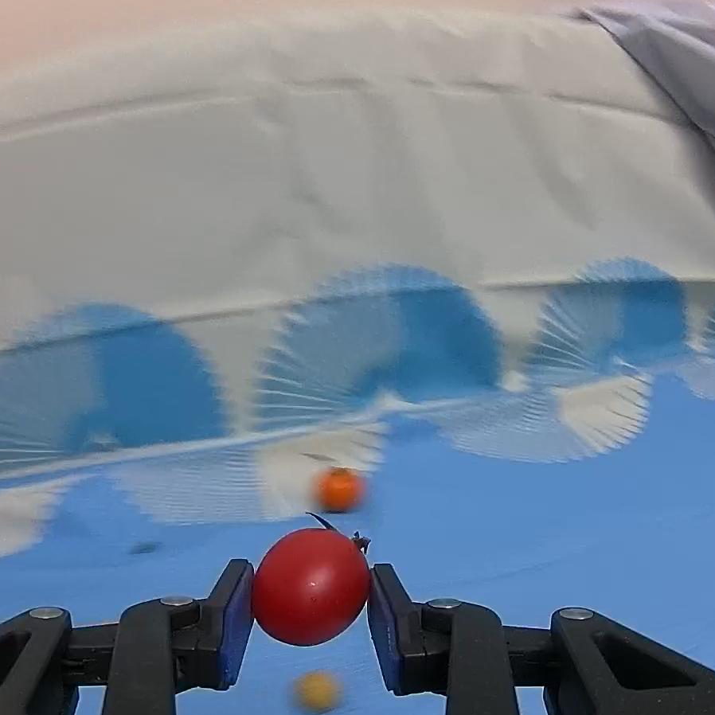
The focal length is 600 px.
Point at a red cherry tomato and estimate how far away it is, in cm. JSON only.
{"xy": [311, 581], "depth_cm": 12.8}
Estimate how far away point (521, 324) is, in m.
0.602
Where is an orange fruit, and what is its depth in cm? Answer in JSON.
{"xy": [338, 488], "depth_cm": 47.5}
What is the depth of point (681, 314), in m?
0.640
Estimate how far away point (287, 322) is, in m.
0.572
